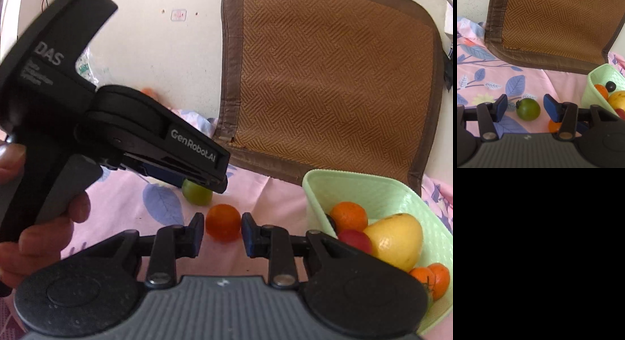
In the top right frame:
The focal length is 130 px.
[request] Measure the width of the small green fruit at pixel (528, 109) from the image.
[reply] 29 millimeters
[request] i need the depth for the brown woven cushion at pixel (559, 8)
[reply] 257 millimeters
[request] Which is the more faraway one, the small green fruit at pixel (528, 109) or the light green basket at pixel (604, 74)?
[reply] The light green basket
